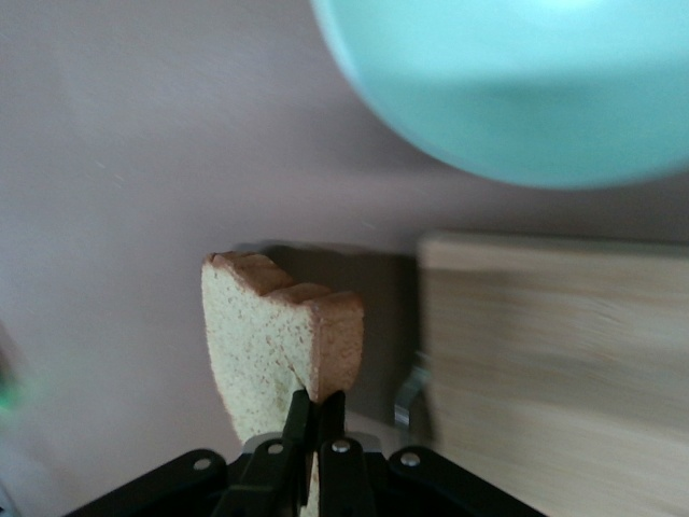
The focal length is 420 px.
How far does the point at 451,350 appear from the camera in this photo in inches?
7.53

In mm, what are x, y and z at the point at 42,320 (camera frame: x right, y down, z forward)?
(-328, 65, 445)

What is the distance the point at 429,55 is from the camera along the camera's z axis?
5.35 inches

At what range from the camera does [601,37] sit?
121 millimetres

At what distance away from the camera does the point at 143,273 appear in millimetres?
315

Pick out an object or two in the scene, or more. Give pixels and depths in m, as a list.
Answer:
- slice [282,350]: 0.162 m

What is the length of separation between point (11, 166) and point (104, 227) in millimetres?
125

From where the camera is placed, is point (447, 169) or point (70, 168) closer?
point (447, 169)

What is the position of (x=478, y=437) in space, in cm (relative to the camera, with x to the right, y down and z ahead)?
(6.4, 8.7, 20.2)

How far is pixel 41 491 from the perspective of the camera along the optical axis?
0.746 metres

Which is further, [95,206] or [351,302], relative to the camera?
[95,206]

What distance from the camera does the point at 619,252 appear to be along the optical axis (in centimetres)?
14.7

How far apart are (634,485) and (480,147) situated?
0.158 metres

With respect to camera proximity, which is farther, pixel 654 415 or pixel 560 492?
pixel 560 492

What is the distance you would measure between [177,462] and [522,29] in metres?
0.164

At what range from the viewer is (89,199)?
31.5 cm

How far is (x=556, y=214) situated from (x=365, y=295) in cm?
9.9

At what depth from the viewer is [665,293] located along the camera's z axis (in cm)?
14.2
